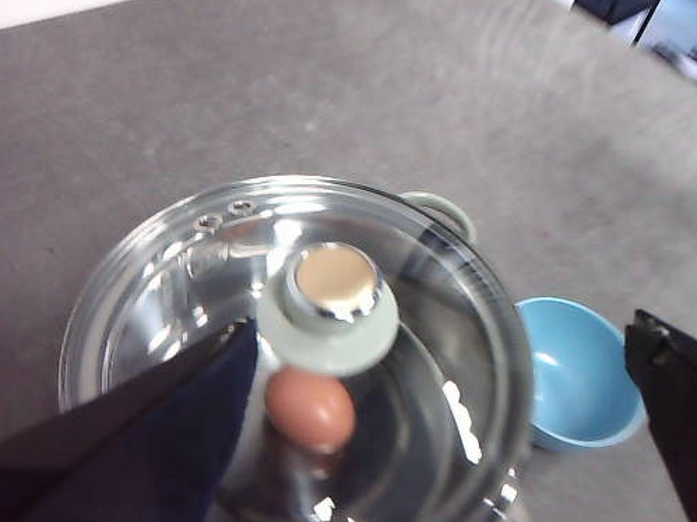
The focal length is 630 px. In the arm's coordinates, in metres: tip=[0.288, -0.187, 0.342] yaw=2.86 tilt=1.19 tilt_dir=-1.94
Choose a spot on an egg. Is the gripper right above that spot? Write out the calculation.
Egg: pixel (312, 412)
Where the gripper would land: below the image
Gap right in the image ≈ -0.026 m
Gap up in the image ≈ 0.113 m
Image right, in the arm's axes = (cos(yaw), sin(yaw)) = (cos(2.86), sin(2.86)) = (-0.961, 0.278)
Image up, in the arm's axes = (-sin(yaw), cos(yaw)) = (-0.278, -0.961)
Move = gap right × image right + gap up × image up = -0.026 × (-0.961, 0.278) + 0.113 × (-0.278, -0.961) = (-0.006, -0.116) m
Goal = tip + move = (0.288, -0.187) + (-0.006, -0.116) = (0.282, -0.303) m
Length of the move = √((-0.006)² + (-0.116)²) = 0.116 m
Lined up (within 0.02 m)? 0.116 ≥ 0.02, so no
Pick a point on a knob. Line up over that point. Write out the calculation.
Knob: pixel (333, 302)
Where the gripper would land: below the image
Gap right in the image ≈ -0.023 m
Gap up in the image ≈ 0.112 m
Image right, in the arm's axes = (cos(yaw), sin(yaw)) = (cos(2.86), sin(2.86)) = (-0.961, 0.278)
Image up, in the arm's axes = (-sin(yaw), cos(yaw)) = (-0.278, -0.961)
Move = gap right × image right + gap up × image up = -0.023 × (-0.961, 0.278) + 0.112 × (-0.278, -0.961) = (-0.009, -0.114) m
Goal = tip + move = (0.288, -0.187) + (-0.009, -0.114) = (0.279, -0.301) m
Length of the move = √((-0.009)² + (-0.114)²) = 0.114 m
Already lined up (within 0.02 m)? 0.114 ≥ 0.02, so no
